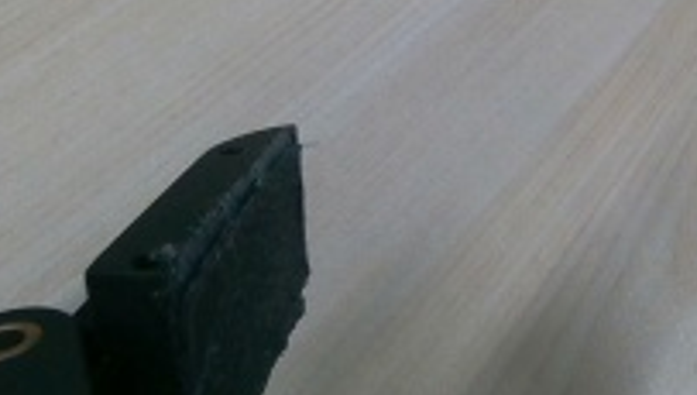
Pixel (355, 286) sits 5.2 inches from the camera.
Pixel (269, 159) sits 3.5 inches from the camera.
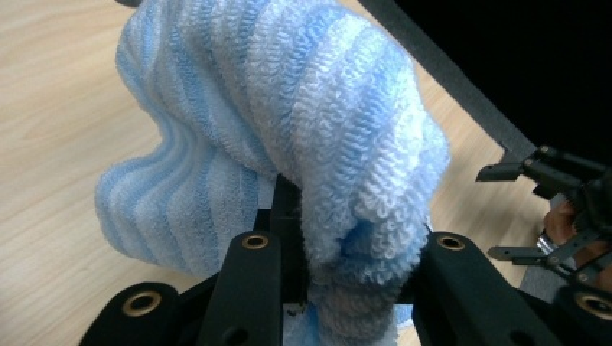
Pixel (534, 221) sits 15.8 inches from the camera.
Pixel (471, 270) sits 2.5 inches from the camera.
